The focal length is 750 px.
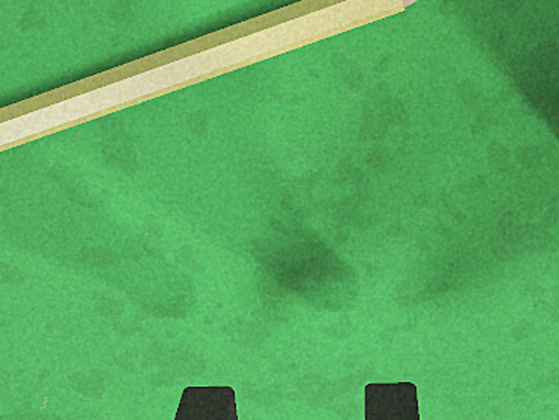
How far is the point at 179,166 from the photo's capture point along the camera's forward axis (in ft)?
0.492

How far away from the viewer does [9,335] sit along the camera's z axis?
0.172 metres

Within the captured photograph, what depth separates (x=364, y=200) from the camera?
0.493ft

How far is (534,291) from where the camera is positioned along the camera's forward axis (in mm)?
158

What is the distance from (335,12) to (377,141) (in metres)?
0.029

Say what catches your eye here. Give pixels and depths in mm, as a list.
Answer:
- pencil (161,73): 134 mm

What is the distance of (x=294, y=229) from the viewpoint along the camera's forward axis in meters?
0.155

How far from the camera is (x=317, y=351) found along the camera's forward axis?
16.9 centimetres

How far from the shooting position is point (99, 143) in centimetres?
14.9

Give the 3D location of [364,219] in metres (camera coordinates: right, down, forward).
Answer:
(0.017, 0.002, 0.152)

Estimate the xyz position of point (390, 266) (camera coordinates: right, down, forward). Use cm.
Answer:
(2.3, 1.2, 15.7)

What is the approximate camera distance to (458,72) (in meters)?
0.136
